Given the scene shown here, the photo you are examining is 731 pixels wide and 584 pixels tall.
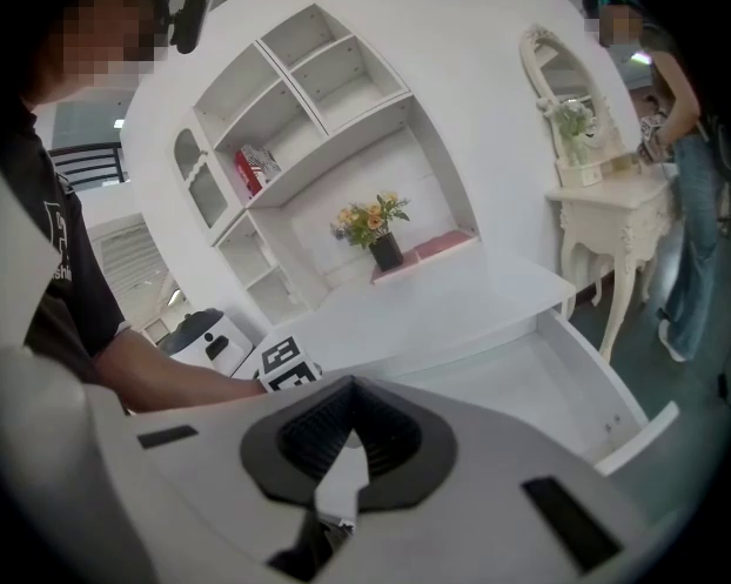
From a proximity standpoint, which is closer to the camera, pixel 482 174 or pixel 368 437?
pixel 368 437

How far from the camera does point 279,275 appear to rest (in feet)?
3.178

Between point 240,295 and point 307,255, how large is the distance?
0.656 metres

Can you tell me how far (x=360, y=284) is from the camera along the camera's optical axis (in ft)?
2.505

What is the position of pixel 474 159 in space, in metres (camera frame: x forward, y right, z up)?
(0.591, 0.466, 0.566)

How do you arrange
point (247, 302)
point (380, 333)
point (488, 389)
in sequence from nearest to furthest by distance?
point (488, 389) < point (380, 333) < point (247, 302)

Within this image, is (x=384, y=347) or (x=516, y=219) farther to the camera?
(x=516, y=219)

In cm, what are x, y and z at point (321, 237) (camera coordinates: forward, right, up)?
(83.9, -21.6, 26.6)

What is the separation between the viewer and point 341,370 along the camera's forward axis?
364mm

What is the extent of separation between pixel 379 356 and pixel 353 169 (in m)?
0.749

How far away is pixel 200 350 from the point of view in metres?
0.727

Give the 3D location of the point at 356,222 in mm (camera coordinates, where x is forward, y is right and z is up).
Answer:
(503, -25, 204)

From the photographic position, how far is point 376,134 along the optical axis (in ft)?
1.826

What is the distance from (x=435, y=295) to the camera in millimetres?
418

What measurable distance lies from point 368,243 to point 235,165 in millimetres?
676

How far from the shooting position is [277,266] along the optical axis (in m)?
0.667

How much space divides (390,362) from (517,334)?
0.282 m

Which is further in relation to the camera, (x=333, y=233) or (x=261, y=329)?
(x=261, y=329)

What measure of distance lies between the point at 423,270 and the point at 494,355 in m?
0.327

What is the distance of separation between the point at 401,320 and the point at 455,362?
157 millimetres

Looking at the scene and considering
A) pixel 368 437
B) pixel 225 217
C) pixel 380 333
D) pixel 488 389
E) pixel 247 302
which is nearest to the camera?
pixel 368 437

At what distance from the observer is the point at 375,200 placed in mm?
730

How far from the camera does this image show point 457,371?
0.338 m
